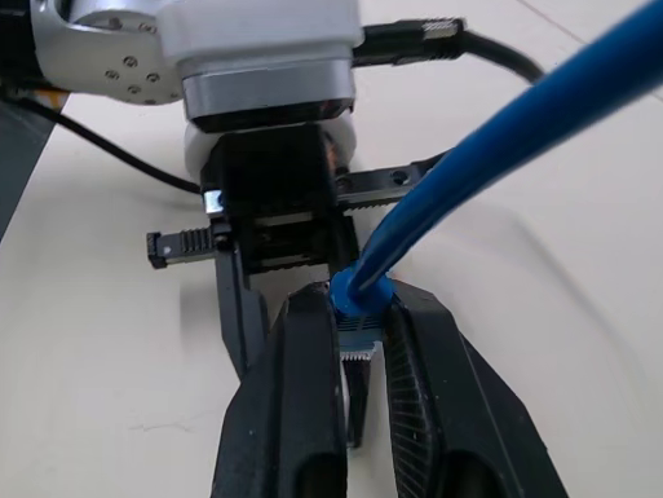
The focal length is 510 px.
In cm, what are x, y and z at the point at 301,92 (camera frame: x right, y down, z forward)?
(-0.7, -3.7, 12.2)

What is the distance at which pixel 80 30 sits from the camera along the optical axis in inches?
6.94

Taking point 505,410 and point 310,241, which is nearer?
point 505,410

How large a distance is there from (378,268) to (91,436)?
0.494 feet

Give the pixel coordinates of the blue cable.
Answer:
(515,120)

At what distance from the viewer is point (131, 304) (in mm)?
215

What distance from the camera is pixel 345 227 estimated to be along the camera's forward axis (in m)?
0.167

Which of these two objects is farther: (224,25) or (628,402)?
(628,402)

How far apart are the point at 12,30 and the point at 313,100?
13.3cm

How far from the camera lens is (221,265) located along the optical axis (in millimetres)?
164

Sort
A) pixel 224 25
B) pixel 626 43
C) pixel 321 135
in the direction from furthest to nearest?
pixel 321 135 > pixel 224 25 > pixel 626 43

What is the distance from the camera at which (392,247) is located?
69 millimetres

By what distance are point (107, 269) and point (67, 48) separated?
0.097m

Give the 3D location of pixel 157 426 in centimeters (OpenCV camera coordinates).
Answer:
(-6.2, 6.3, 17.6)

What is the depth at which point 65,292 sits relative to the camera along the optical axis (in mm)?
221

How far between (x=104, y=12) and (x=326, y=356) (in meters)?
0.158

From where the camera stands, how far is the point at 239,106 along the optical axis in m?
0.118

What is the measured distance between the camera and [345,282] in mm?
86
